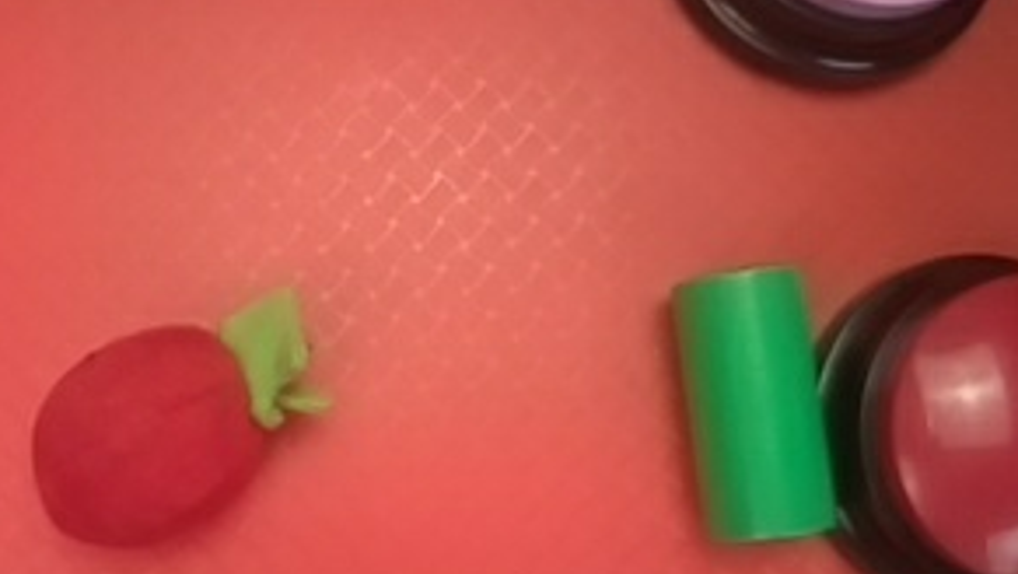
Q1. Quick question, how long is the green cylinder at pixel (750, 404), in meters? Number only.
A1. 0.063

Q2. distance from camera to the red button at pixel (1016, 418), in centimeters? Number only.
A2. 25.3

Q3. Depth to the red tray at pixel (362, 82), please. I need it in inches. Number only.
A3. 11.6

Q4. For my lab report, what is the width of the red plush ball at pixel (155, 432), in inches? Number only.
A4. 2.1

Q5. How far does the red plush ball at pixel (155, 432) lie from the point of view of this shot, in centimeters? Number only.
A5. 25.7

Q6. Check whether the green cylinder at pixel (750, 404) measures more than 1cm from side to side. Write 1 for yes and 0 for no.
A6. 1

